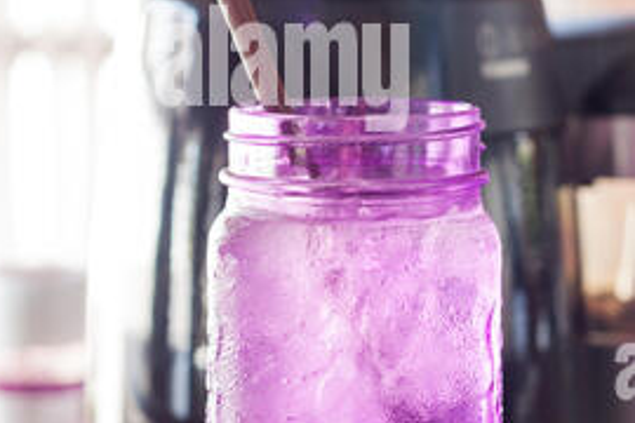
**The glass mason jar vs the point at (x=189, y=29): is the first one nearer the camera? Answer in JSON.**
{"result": true}

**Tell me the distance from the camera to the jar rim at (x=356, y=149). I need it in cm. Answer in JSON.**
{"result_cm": 66}

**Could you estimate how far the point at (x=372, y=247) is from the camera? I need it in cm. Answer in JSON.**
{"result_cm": 67}

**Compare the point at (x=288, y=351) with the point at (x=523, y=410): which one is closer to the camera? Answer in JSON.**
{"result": "point at (x=288, y=351)"}

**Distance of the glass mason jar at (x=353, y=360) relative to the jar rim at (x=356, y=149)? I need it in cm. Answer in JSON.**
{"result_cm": 6}

